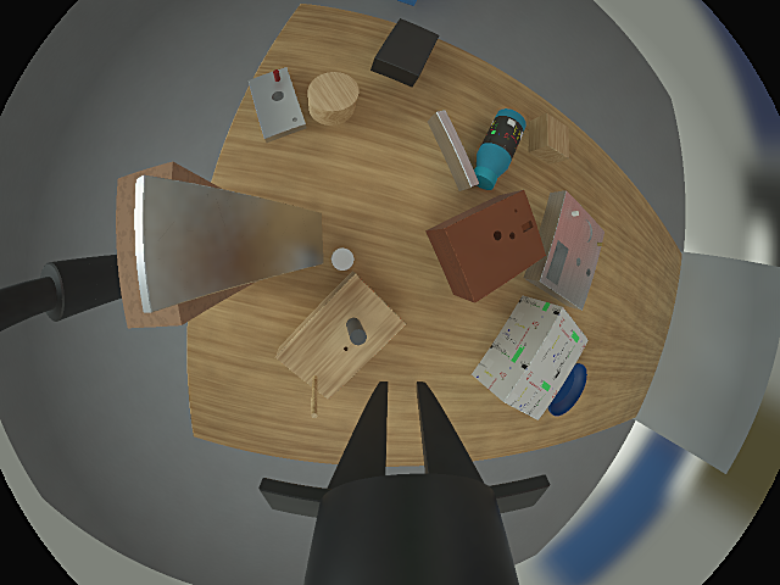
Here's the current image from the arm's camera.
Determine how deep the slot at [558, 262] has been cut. 2.3 centimetres.
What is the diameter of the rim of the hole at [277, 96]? 1.4 centimetres.
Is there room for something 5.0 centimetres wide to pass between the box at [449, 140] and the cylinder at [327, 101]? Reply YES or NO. YES.
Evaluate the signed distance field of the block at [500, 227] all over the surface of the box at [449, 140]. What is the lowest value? 2.4 centimetres.
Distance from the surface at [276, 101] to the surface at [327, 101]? 6.3 centimetres.
